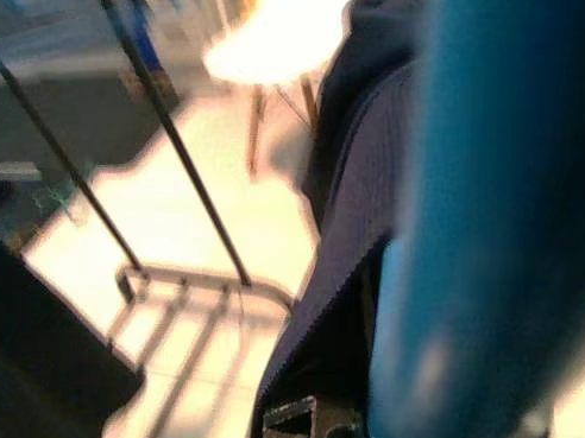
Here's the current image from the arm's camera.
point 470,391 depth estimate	2.8 inches
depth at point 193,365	41.2 inches
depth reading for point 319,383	2.9 inches
